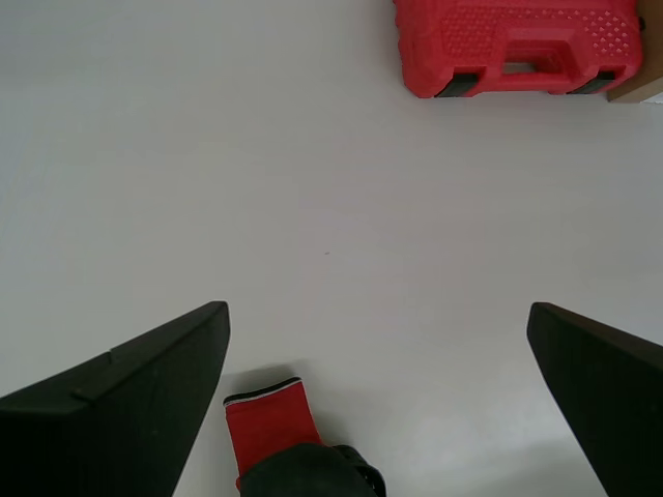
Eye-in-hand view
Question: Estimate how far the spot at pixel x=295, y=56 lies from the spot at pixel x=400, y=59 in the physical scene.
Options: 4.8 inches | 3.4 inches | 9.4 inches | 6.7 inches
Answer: 4.8 inches

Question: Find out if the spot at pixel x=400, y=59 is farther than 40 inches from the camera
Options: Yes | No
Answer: No

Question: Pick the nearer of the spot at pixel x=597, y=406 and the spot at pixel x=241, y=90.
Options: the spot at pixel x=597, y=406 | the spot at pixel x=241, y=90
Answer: the spot at pixel x=597, y=406

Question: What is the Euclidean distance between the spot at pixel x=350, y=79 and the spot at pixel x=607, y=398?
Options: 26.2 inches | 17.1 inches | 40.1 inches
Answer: 17.1 inches

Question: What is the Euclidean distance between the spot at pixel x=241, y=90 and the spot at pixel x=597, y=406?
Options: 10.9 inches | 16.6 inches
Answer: 16.6 inches

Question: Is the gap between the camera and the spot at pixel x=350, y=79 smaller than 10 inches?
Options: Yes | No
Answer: No

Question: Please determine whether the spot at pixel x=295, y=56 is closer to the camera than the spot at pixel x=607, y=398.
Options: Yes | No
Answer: No

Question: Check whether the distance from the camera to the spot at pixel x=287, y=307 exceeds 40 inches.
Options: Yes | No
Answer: No

